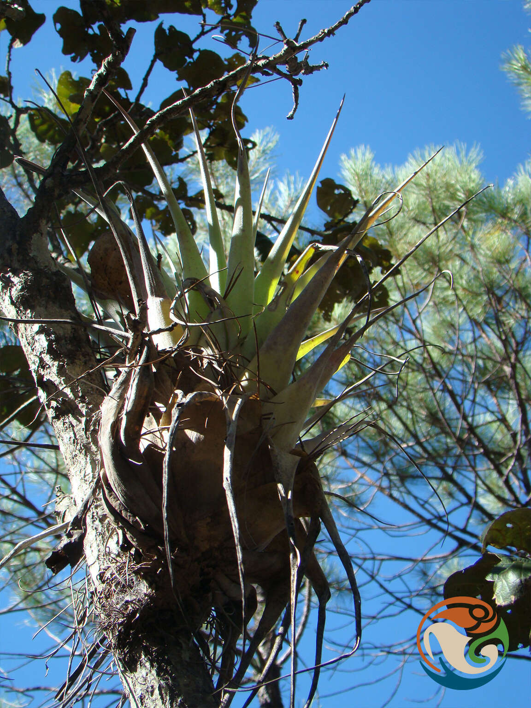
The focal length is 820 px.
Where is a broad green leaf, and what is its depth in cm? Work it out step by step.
Position in the image: (203, 69)
Edge pixels: (180, 80), (221, 59)
Size in the image = √((221 − 180)² + (80 − 59)²) = 46 px
Real size ≈ 6.0 cm
Depth = focal length × real size / size in the image = 820 × 6.0 / 46 = 107.0 cm
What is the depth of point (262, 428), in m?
0.683
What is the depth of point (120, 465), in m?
0.625
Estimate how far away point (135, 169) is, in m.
1.086
